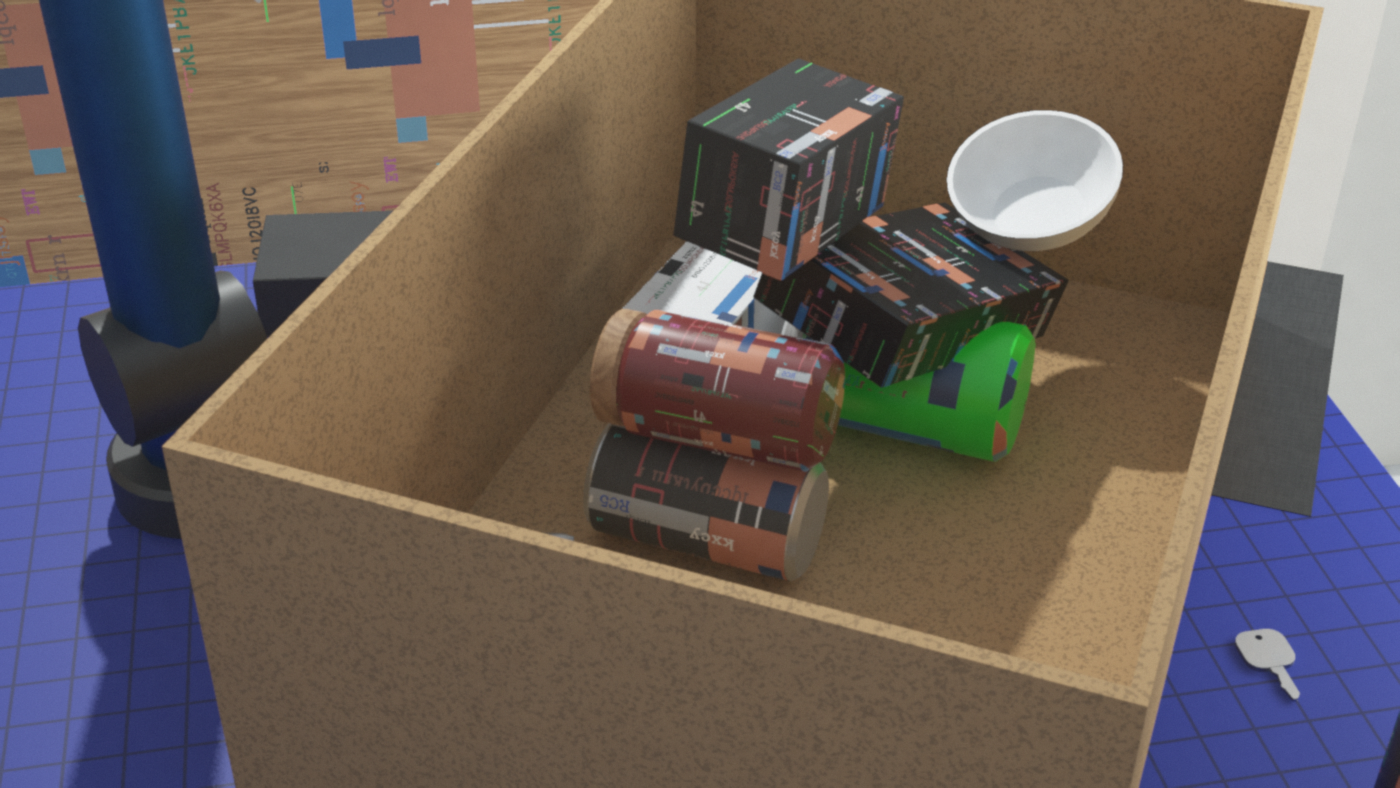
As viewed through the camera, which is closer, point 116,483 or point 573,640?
point 573,640

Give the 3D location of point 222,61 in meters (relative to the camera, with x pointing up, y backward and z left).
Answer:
(0.274, -1.529, 0.393)

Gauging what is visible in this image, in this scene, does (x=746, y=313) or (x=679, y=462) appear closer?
(x=679, y=462)

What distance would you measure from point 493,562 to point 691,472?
0.277 metres

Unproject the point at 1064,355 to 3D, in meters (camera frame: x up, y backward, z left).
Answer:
(0.025, -1.183, -0.232)

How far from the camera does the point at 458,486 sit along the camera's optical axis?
3.395 ft

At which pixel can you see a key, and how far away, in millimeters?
[1268,656], 969 millimeters

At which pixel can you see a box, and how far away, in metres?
[786,167], 0.958 metres

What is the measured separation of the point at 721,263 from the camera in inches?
43.90

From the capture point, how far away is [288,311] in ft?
3.899

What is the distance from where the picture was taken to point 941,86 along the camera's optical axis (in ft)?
3.951

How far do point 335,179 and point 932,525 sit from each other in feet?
2.512

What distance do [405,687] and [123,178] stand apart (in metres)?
0.315

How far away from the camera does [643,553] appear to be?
1029mm

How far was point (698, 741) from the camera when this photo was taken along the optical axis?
740 millimetres

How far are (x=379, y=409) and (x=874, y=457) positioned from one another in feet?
1.045

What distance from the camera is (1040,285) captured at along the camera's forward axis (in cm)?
109.1

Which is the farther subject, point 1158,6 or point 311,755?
point 1158,6

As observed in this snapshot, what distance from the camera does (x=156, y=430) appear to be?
99.7 cm
